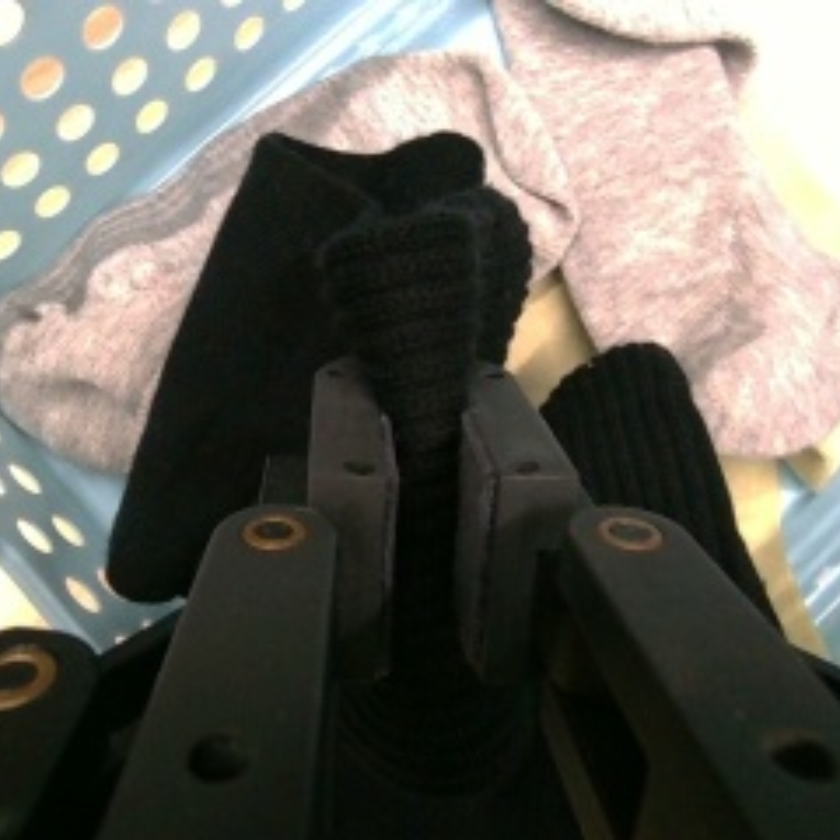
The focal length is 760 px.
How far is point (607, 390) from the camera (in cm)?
14.8
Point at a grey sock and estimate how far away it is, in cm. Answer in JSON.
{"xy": [694, 271], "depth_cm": 16.6}
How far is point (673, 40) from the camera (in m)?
0.181
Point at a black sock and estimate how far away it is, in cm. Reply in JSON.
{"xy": [621, 414], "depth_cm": 14.3}
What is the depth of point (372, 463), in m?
0.087
